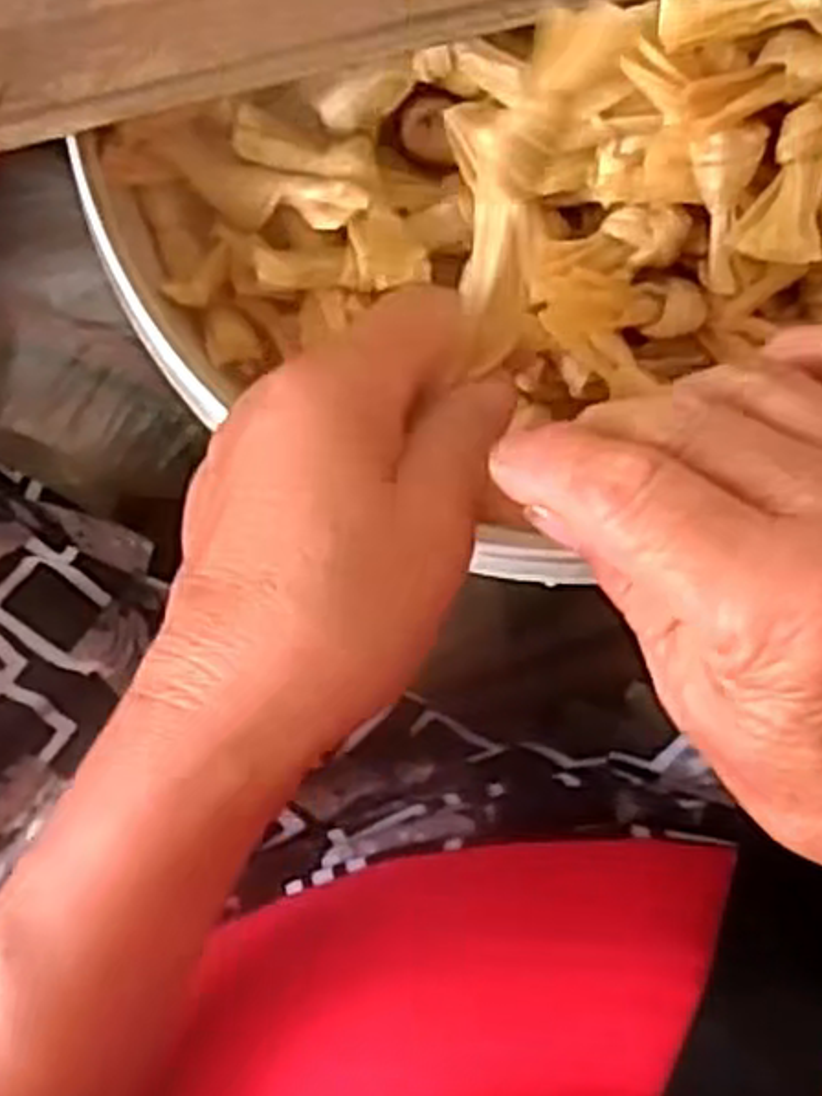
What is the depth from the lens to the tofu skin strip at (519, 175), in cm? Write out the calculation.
Opposite edges: (615, 4), (479, 355)
Physical size across the view ≈ 8.8 cm
Apparent size = √((615 - 479)² + (355 - 4)²) = 376 px
Focal length ≈ 1290 px
Distance = focal length · physical size / apparent size = 1290 · 8.8 / 376 = 30.2 cm
